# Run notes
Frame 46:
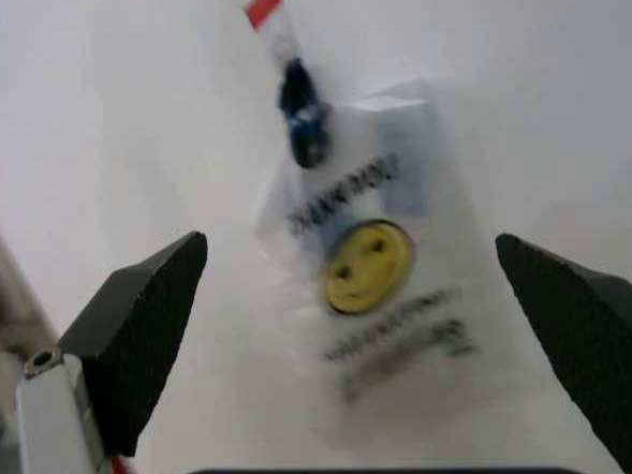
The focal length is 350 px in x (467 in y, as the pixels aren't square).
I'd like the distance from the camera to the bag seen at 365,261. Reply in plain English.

Maybe 45.3 centimetres.

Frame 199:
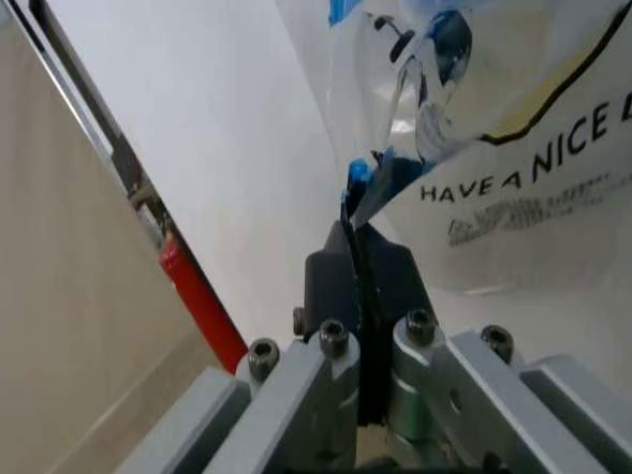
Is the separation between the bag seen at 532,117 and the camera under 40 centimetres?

Yes

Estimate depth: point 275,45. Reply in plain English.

Close to 43.7 centimetres.

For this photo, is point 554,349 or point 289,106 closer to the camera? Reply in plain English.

Point 554,349 is closer to the camera.

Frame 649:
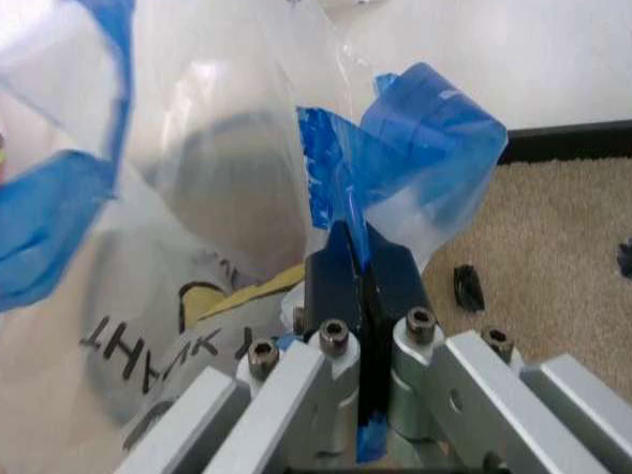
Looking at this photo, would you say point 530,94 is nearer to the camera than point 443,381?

No

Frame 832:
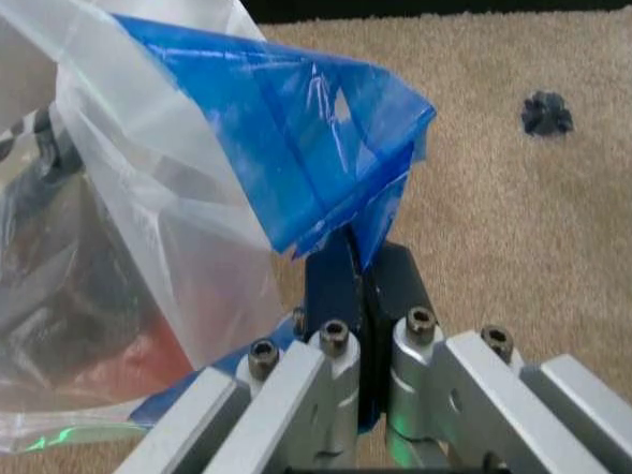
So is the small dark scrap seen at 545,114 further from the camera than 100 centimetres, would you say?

No

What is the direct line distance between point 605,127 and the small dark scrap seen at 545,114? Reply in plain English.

6.9 centimetres

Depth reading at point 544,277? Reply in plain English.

Estimated at 35.3 centimetres.

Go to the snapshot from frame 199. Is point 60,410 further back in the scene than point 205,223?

Yes

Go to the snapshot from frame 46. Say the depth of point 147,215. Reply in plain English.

Maybe 62.4 centimetres.

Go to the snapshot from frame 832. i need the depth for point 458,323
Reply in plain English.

The camera is 34.1 centimetres from point 458,323.

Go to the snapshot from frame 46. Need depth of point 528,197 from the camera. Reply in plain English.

Looks like 38.0 centimetres.

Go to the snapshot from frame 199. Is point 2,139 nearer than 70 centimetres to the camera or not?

No

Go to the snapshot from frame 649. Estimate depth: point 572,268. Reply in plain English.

46.4 centimetres.

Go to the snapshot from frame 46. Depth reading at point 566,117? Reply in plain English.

Somewhere near 34.6 centimetres.

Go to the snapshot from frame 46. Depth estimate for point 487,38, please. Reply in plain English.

Close to 35.2 centimetres.

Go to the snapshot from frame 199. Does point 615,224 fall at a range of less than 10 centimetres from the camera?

No

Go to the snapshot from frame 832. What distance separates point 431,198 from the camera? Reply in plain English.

It's 39.4 centimetres away.

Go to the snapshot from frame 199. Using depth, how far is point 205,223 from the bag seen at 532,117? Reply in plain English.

It comes to 64.3 centimetres.

